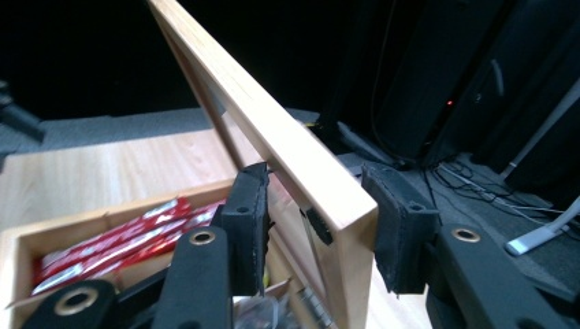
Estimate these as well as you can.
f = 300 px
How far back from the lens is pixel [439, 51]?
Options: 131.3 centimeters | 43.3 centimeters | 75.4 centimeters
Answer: 131.3 centimeters
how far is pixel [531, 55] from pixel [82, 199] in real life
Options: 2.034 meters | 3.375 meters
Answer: 2.034 meters
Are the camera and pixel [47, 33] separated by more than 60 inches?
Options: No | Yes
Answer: No
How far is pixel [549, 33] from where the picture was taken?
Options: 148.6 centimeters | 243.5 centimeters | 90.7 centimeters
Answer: 148.6 centimeters
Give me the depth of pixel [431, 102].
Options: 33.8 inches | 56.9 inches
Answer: 56.9 inches
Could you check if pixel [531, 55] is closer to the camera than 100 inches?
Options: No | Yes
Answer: Yes
